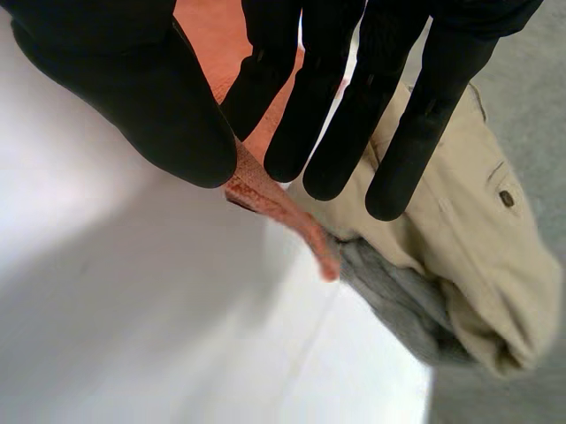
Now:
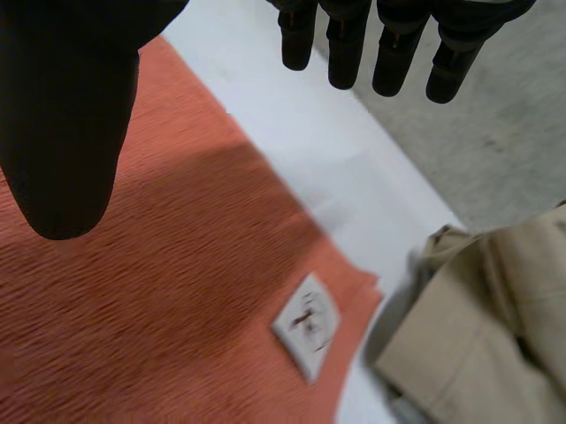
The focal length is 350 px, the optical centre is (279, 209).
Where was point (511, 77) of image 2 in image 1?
out of view
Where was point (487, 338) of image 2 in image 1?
[358, 174]
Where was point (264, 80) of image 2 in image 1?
out of view
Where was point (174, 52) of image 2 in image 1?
out of view
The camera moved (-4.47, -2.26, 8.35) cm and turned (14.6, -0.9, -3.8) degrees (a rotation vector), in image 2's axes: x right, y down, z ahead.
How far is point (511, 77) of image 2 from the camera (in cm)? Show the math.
Same point in image 1: out of view, so can't triangulate
Estimated depth ≈ 49.2 cm
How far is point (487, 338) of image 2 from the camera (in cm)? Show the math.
Same point in image 1: (358, 174)
Lens distortion: small
Without the rotation = (358, 174) rotated by (-14.6, 0.9, 3.8) degrees = (364, 269)
Shift in x = 364 - 487 = -123 px
Pixels from centre = 364 - 279 = 85 px
Depth = (focal length × move right - pixels from centre × move ahead) / shift = (350 × (-4.47) - 85 × 8.35) / (-123) = (-1564.5 - 709.75) / (-123) = -2274.25 / (-123) = 18.5 cm
